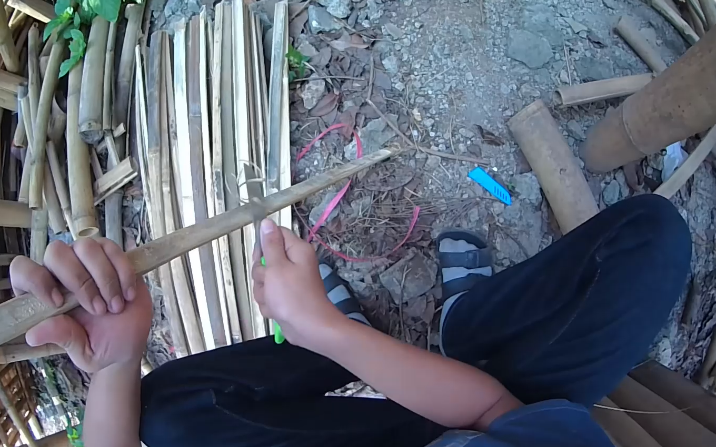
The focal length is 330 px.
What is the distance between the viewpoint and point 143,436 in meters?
0.232

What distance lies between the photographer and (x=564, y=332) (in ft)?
0.925

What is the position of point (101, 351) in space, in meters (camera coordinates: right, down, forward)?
(-0.165, 0.090, 0.152)

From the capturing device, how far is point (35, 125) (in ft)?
1.884

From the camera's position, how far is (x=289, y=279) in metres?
0.272

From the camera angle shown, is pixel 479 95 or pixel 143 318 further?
pixel 479 95

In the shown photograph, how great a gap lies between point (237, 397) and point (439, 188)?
0.500 m

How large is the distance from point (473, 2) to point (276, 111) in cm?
53.8

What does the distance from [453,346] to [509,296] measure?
177 mm

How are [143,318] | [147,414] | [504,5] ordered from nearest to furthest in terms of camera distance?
[143,318], [147,414], [504,5]

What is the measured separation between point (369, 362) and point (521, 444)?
166 millimetres

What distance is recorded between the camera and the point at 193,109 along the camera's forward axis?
2.028 feet

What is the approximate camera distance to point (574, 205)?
1.570 ft

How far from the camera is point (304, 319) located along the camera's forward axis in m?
0.267

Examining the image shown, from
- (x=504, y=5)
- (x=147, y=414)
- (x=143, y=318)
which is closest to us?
(x=143, y=318)

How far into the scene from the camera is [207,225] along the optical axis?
261 millimetres

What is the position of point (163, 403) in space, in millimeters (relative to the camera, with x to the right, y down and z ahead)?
(-186, 187, 245)

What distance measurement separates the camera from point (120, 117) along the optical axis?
0.688 meters

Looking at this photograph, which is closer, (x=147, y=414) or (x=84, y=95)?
(x=147, y=414)

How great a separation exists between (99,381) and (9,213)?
156.0cm

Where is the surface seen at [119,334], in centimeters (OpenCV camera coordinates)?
(-15.6, 7.9, 16.5)

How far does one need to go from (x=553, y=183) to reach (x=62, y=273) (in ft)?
2.128
